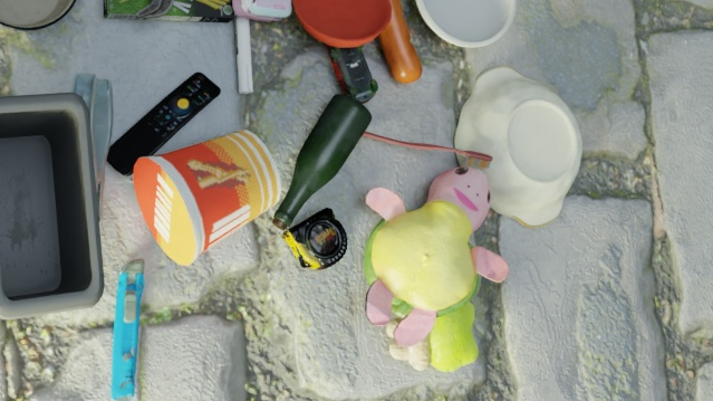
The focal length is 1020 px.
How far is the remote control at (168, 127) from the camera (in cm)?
115.8
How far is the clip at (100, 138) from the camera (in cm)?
110.9
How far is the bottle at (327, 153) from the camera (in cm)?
120.6
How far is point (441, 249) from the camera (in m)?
1.182
